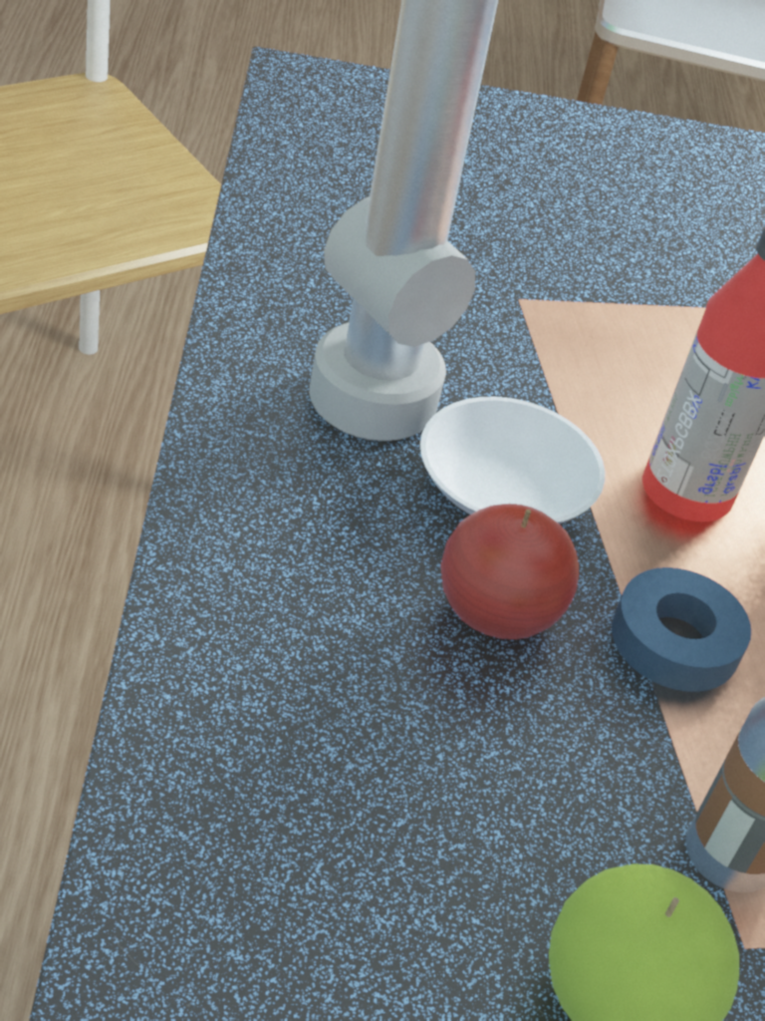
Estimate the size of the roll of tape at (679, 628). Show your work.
Real size ≈ 6.7 cm
Edges: (621, 599), (741, 659)
Size in pixels = sqrt((741 - 621)^2 + (659 - 599)^2) = 134 px
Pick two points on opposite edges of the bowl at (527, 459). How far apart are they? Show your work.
Real size ≈ 10.4 cm
Edges: (422, 449), (604, 467)
Size in pixels = sqrt((604 - 422)^2 + (467 - 449)^2) = 183 px
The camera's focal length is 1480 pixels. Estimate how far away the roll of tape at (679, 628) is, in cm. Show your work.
Depth = focal length * real size / size in pixels = 1480 * 6.7 / 134 = 74.0 cm
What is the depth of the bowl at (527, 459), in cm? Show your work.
Depth = focal length * real size / size in pixels = 1480 * 10.4 / 183 = 84.1 cm
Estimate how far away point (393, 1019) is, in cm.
59.5
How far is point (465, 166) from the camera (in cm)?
109.1
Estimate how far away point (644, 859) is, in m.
0.67
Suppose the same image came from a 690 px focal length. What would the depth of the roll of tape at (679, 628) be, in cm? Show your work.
Depth = focal length * real size / size in pixels = 690 * 6.7 / 134 = 34.5 cm
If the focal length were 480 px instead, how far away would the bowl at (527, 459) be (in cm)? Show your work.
Depth = focal length * real size / size in pixels = 480 * 10.4 / 183 = 27.3 cm
